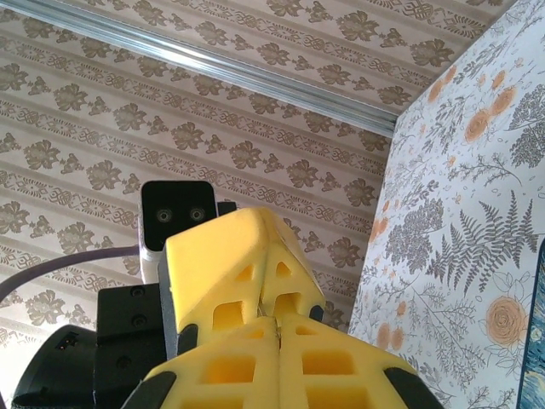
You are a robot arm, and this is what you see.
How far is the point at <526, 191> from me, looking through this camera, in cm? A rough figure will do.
29 centimeters.
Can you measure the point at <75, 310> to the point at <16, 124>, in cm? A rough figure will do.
42 centimeters.
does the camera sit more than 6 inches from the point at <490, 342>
Yes.
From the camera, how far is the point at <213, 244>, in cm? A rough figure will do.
10 centimeters.
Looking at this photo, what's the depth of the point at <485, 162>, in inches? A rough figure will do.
14 inches.
